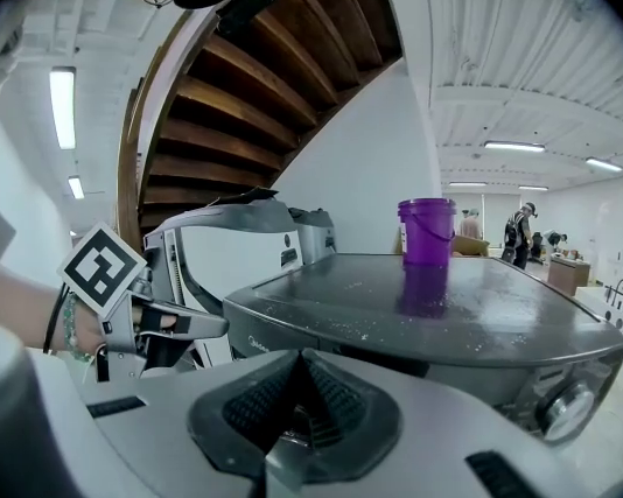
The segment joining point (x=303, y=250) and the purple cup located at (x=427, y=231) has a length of 84.2 cm.
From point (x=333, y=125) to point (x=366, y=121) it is 31.2 cm.
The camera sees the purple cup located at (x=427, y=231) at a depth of 41.7 cm.
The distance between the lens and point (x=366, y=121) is 136.4 cm.
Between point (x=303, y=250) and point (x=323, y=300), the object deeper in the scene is point (x=303, y=250).
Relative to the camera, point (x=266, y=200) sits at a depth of 66.5 cm.
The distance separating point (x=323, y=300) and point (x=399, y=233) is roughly 89.1 cm.
